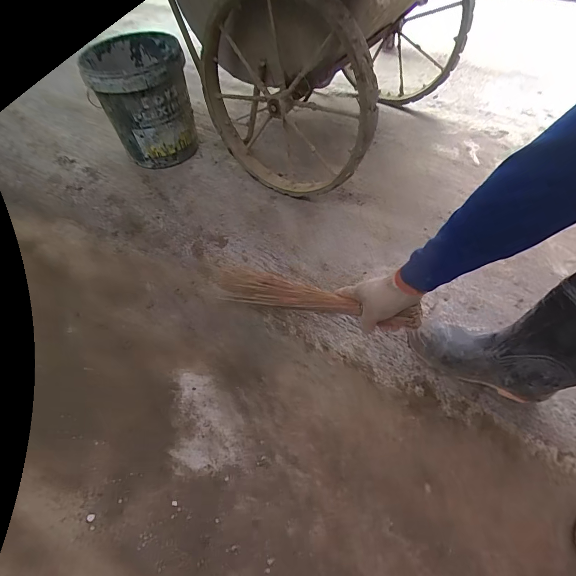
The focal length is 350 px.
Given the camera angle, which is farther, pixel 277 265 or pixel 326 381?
pixel 277 265

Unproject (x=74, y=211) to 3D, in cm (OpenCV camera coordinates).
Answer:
(-69.7, -25.0, 114.6)

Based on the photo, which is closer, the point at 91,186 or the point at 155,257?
the point at 155,257

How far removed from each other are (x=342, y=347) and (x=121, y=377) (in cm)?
52.0

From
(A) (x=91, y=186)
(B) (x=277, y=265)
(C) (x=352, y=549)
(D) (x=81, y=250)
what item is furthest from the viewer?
(A) (x=91, y=186)

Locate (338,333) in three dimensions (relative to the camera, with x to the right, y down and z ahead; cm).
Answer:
(12.1, 10.8, 84.3)

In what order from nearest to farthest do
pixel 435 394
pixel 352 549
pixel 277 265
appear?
1. pixel 352 549
2. pixel 435 394
3. pixel 277 265

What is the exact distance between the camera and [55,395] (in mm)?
811

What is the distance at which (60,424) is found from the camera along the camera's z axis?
769 mm

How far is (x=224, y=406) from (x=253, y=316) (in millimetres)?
230

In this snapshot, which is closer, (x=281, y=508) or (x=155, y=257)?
(x=281, y=508)

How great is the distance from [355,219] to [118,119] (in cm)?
79.0

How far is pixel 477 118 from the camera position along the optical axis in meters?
1.367

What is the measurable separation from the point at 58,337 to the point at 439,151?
4.293 ft

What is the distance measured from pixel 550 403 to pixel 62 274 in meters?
1.243

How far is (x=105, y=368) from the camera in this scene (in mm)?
836

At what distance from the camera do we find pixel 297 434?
0.727 metres

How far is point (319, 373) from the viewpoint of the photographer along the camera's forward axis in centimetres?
80.1

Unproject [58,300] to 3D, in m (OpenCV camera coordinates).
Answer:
(-0.617, 0.033, 0.944)

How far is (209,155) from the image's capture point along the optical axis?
127.0 cm

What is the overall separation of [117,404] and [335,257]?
643mm

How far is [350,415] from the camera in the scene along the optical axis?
0.745m

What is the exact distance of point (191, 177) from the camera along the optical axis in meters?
1.203
